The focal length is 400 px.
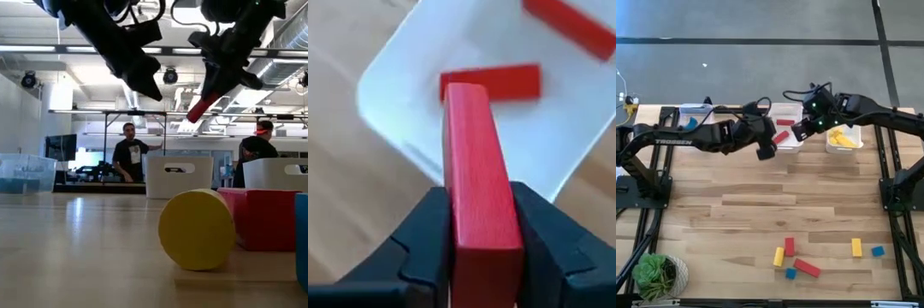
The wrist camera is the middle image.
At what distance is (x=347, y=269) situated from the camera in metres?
0.320

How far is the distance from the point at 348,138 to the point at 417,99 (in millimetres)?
70

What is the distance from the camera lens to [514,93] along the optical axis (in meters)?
0.297

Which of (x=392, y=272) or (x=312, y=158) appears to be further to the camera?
(x=312, y=158)

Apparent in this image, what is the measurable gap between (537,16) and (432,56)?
0.286 feet

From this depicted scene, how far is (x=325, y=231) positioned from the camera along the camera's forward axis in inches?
12.92

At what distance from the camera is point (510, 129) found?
305 mm

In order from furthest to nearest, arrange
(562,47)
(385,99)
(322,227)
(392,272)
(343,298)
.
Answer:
(322,227), (562,47), (385,99), (392,272), (343,298)

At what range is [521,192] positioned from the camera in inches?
4.00

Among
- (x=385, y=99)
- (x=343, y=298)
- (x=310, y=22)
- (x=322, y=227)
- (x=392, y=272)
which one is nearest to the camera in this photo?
(x=343, y=298)

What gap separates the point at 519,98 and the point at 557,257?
0.792 ft

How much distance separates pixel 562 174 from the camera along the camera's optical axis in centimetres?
29.4

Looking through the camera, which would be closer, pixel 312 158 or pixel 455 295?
pixel 455 295

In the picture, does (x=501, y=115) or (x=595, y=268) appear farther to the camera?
(x=501, y=115)

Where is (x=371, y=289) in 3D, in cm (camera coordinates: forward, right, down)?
(3.7, -0.8, 1.2)

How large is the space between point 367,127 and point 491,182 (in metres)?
0.251

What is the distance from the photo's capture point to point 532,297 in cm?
7.6

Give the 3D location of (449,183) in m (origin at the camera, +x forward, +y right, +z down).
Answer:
(0.106, -0.004, 0.008)

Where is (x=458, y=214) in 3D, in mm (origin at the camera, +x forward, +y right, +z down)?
(88, -1, 13)

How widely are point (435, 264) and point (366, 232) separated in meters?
0.269

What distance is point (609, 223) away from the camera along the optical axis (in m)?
0.287

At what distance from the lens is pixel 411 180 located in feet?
1.048

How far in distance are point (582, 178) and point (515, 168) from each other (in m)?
0.048
